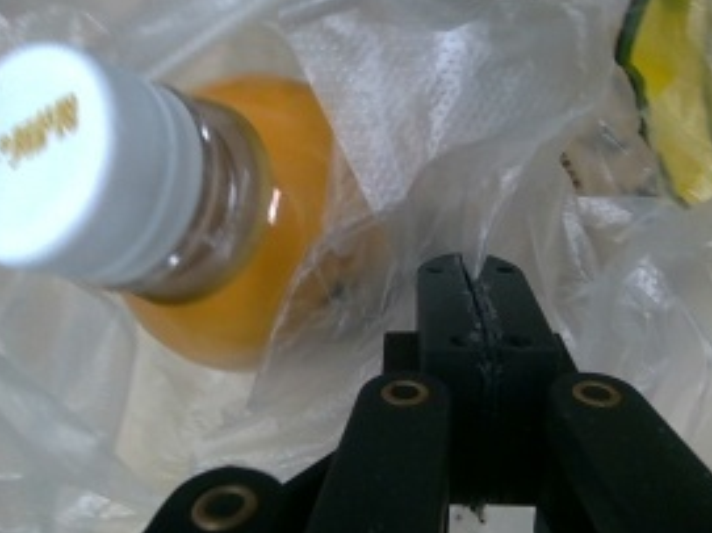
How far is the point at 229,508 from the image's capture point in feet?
0.196

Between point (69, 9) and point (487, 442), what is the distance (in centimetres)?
33.1

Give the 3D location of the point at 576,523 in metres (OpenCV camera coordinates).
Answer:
(0.026, 0.031, 0.066)

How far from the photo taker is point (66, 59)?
75 mm

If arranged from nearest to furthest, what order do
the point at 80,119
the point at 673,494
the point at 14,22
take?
the point at 673,494 → the point at 80,119 → the point at 14,22

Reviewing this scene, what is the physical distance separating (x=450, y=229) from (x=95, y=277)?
69mm

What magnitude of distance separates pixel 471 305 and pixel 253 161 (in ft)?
0.132

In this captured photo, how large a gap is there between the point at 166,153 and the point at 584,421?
64mm

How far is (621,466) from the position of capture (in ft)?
0.190

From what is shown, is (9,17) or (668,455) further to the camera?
(9,17)

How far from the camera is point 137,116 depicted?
0.075 meters

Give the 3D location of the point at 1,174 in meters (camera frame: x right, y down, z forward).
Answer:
(-0.044, -0.012, 0.077)

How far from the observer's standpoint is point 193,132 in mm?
78

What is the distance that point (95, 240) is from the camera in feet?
0.246

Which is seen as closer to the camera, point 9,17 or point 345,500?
point 345,500

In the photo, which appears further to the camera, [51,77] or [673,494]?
[51,77]

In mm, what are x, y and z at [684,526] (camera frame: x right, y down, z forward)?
(30, 24, 48)

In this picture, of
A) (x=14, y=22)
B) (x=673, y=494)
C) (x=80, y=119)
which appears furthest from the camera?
(x=14, y=22)

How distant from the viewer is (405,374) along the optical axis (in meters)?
0.078

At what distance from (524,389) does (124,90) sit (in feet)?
0.217

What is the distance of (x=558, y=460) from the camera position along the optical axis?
0.072m

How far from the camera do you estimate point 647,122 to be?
17.5cm
